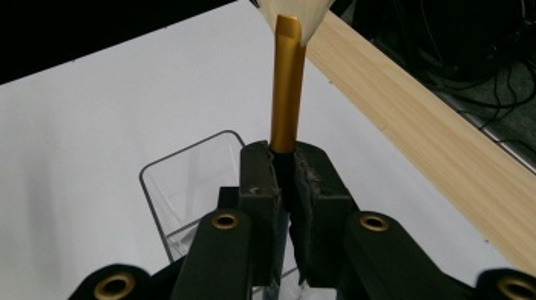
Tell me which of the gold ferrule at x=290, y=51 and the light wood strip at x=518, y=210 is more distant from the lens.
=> The light wood strip.
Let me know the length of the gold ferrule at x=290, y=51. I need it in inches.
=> 1.5 inches.
